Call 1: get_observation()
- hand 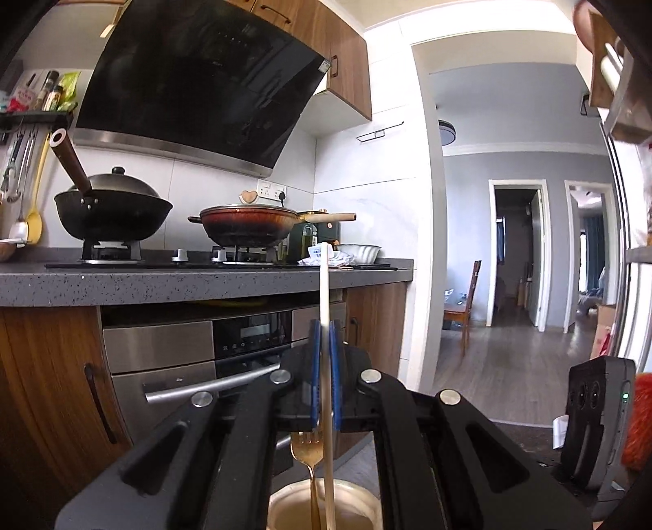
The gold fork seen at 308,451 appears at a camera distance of 0.145 metres.
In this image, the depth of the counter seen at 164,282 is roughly 0.311 metres.
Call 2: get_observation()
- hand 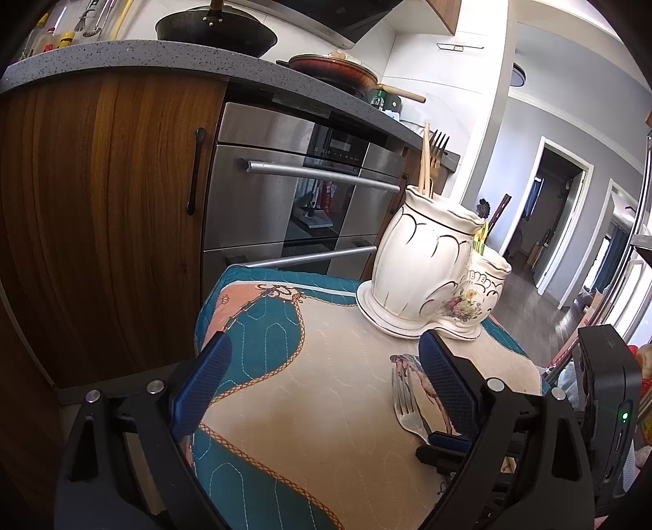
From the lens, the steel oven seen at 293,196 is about 0.539 metres away.
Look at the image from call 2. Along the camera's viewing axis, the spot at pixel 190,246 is 0.430 metres out.
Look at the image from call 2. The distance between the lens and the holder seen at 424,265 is 0.206 metres.
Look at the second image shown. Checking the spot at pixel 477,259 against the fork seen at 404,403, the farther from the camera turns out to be the spot at pixel 477,259.
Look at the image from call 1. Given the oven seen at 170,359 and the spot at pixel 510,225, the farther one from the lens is the spot at pixel 510,225.
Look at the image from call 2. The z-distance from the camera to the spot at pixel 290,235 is 0.595 metres.
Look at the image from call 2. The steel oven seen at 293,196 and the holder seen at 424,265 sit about 0.397 metres from each other.
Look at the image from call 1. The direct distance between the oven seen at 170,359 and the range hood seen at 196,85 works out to 0.857 metres.
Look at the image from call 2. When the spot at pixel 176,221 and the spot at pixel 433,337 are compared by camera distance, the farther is the spot at pixel 176,221.
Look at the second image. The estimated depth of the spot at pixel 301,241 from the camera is 0.636 metres.
